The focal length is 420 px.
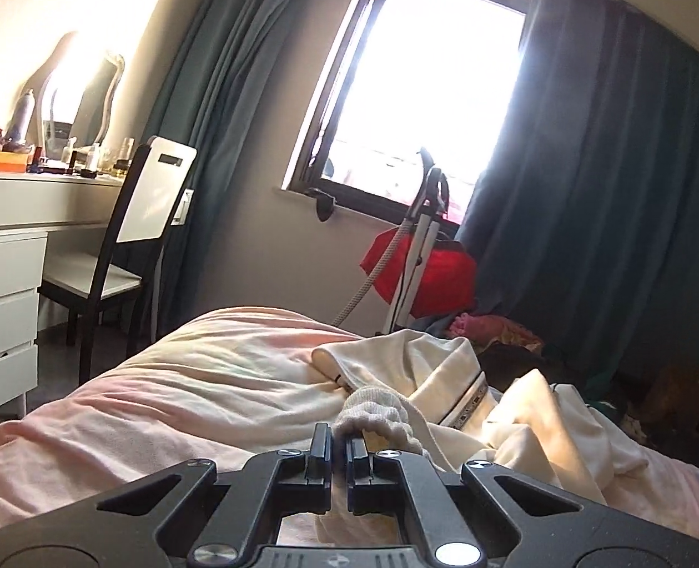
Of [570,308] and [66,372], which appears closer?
[66,372]

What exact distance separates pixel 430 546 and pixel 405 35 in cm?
223.1

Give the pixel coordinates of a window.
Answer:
(424, 87)

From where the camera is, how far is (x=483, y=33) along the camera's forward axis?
1748 mm

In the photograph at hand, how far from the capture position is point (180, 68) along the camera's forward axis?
172.5 centimetres

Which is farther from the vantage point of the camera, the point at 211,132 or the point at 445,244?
the point at 211,132

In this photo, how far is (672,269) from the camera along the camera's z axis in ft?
5.09

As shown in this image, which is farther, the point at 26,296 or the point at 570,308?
the point at 570,308

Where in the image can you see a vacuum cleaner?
(418,248)

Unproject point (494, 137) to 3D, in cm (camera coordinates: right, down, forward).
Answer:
(68.7, -71.5, 180.5)

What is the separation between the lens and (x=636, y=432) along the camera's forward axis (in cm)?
124.3

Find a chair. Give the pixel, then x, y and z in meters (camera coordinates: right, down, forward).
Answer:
[135, 237], at (-0.719, -0.175, 1.262)

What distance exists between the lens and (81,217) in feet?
3.49

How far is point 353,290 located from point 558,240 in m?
0.94

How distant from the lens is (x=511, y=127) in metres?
1.62

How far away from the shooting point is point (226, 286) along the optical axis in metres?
1.92

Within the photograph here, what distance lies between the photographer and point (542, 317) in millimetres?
1687

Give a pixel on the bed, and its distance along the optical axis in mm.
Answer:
[157, 387], 415 mm

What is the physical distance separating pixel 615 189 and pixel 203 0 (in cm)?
219.9

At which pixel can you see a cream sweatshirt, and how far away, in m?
(452, 387), 0.601 m

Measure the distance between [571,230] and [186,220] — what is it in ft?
5.69

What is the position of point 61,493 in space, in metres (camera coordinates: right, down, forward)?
(-0.219, 0.151, 0.225)
